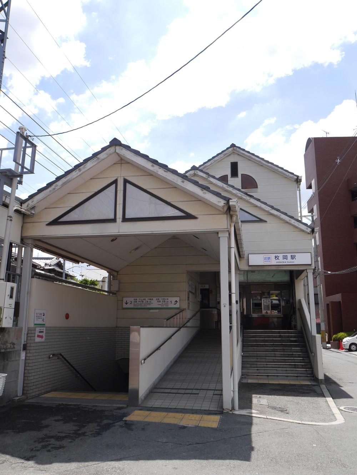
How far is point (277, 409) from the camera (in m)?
7.488
